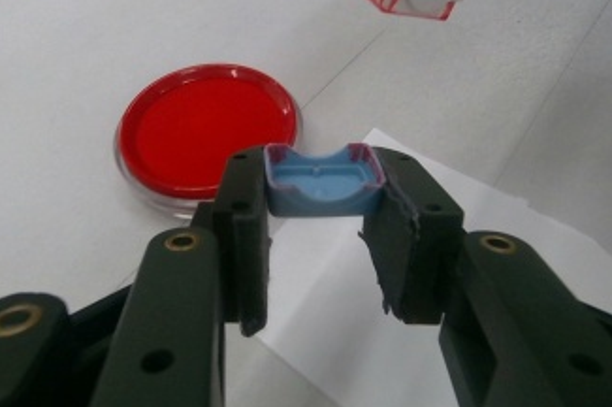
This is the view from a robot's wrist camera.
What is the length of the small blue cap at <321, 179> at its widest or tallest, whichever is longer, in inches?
From one end to the other, the small blue cap at <321, 179> is roughly 0.9 inches.
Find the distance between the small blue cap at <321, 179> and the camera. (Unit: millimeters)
Along the camera's viewing axis, the small blue cap at <321, 179> is 84 millimeters out.
